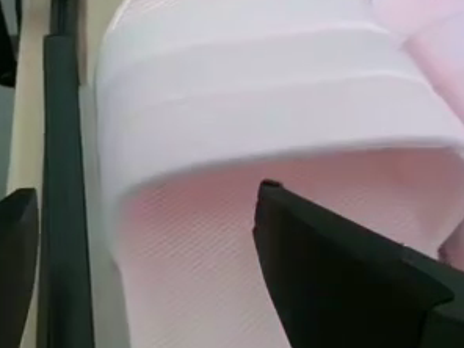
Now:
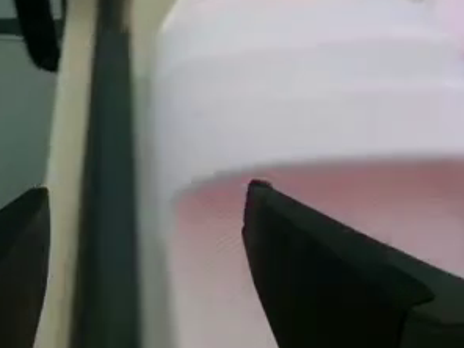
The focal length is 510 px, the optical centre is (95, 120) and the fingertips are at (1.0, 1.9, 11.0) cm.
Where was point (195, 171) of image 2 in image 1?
[139, 175]
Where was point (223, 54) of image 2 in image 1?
[164, 55]
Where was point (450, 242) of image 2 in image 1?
[400, 230]
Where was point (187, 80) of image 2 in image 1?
[134, 82]
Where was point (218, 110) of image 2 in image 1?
[162, 111]
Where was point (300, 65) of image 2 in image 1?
[242, 61]
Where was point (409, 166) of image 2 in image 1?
[354, 158]
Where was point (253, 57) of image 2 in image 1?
[195, 56]
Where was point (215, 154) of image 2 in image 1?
[160, 156]
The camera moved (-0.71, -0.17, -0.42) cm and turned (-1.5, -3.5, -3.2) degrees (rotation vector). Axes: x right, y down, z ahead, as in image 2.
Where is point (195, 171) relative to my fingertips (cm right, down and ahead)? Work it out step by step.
Same point in image 1: (139, 175)
Lens distortion: small
Without the rotation = (139, 175) rotated by (1.5, 3.5, 3.2) degrees = (168, 165)
Parallax in x = 168 − 195 = -27 px
Pixels from centre = 168 − 95 = 73 px
Depth = (focal length × move right − pixels from centre × move ahead) ÷ parallax = (510 × (-0.71) − 73 × (-0.42)) ÷ (-27) = (-362.1 − (-30.66)) ÷ (-27) = -331.44 ÷ (-27) = 12.3 cm
Right of the camera = (x − centre x) × depth ÷ focal length = (195 − 95) × 12.3 ÷ 510 = 2.4 cm
Down from the camera = (y − centre y) × depth ÷ focal length = (171 − 120) × 12.3 ÷ 510 = 1.2 cm
Offset = (right, down, depth) − fingertips = (2.4, 1.2, 12.3) − (1.0, 1.9, 11.0) = (1.4, -0.7, 1.3) cm
Between the fingers? maybe
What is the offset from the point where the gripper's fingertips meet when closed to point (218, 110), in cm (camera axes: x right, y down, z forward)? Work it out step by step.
Same point in image 1: (162, 111)
Lens distortion: small
Without the rotation = (162, 111) rotated by (1.5, 3.5, 3.2) degrees = (195, 102)
Parallax in x = 195 − 218 = -23 px
Pixels from centre = 195 − 95 = 100 px
Depth = (focal length × move right − pixels from centre × move ahead) ÷ parallax = (510 × (-0.71) − 100 × (-0.42)) ÷ (-23) = (-362.1 − (-42)) ÷ (-23) = -320.1 ÷ (-23) = 13.9 cm
Right of the camera = (x − centre x) × depth ÷ focal length = (218 − 95) × 13.9 ÷ 510 = 3.4 cm
Down from the camera = (y − centre y) × depth ÷ focal length = (110 − 120) × 13.9 ÷ 510 = -0.3 cm
Offset = (right, down, depth) − fingertips = (3.4, -0.3, 13.9) − (1.0, 1.9, 11.0) = (2.4, -2.2, 2.9) cm
Between the fingers? no
